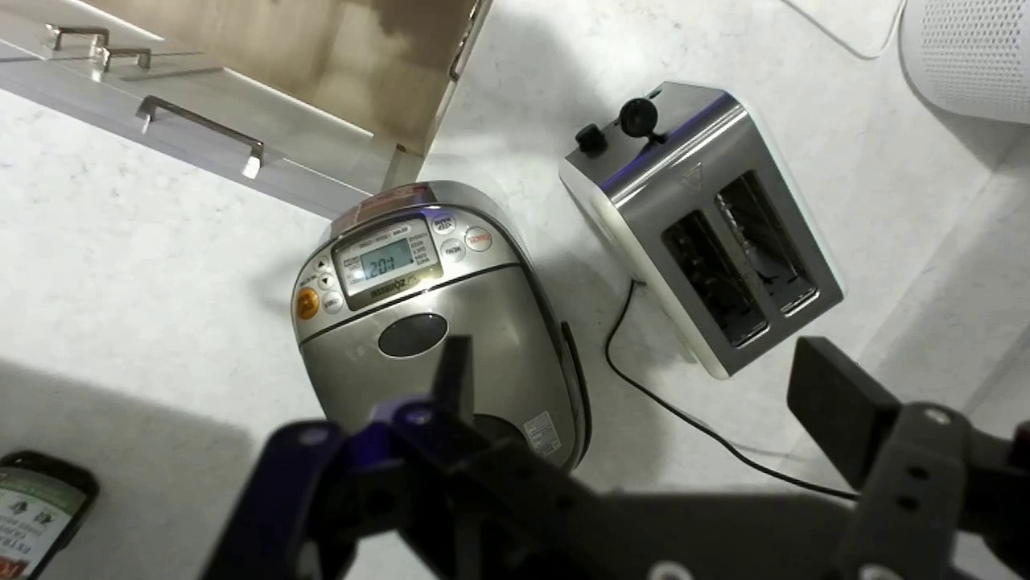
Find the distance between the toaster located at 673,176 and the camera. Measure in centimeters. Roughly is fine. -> 49
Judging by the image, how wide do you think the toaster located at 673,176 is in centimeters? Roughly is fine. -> 16
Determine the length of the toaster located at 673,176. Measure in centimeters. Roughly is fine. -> 27
